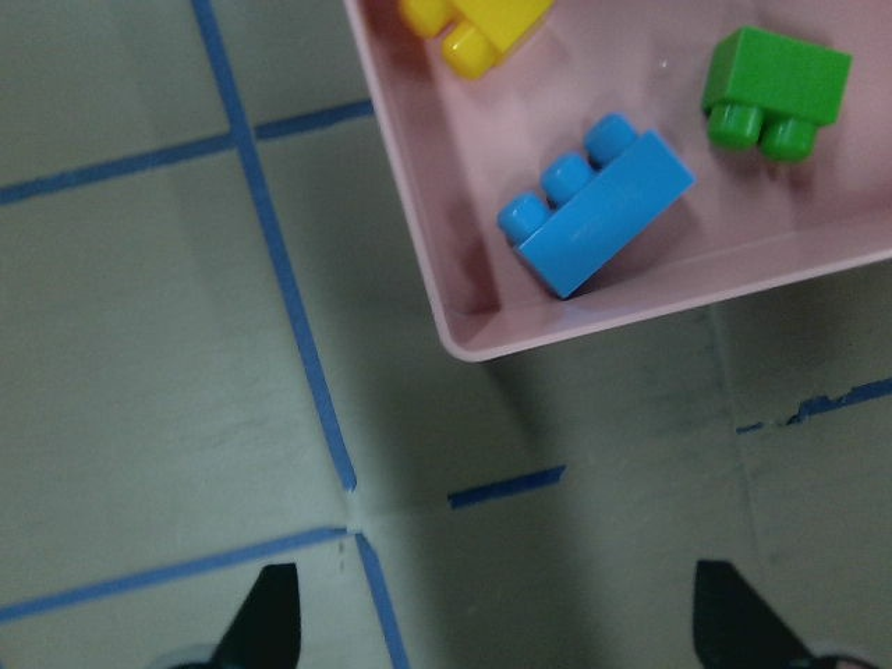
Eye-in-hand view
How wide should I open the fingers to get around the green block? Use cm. 6.8
